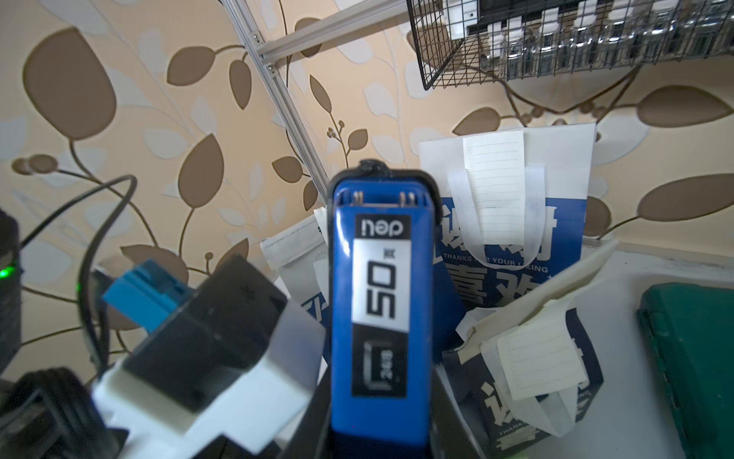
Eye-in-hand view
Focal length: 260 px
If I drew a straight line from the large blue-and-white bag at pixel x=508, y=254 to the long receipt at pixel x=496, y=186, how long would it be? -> approx. 8.8 cm
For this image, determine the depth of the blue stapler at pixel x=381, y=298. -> approx. 5.4 cm
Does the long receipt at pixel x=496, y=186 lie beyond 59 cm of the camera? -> no
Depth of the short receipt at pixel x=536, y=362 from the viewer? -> approx. 23.6 cm
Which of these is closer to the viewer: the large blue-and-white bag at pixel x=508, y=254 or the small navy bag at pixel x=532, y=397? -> the small navy bag
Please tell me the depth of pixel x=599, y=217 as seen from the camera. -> approx. 45.1 cm
